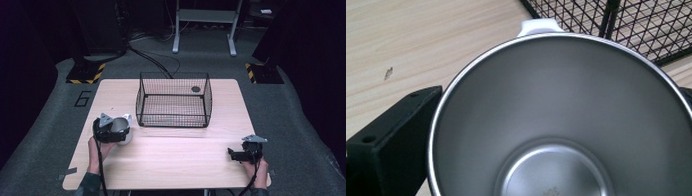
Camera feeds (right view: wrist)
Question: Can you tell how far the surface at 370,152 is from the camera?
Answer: approximately 0.060 m

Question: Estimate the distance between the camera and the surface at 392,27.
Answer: approximately 0.279 m

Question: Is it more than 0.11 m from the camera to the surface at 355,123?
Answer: yes

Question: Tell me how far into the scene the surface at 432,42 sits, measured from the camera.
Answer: approximately 0.259 m

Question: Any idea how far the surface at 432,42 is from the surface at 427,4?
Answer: approximately 0.071 m

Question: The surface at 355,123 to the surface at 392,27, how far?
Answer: approximately 0.122 m

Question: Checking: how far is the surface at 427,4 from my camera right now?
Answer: approximately 0.299 m

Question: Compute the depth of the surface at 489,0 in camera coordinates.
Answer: approximately 0.295 m

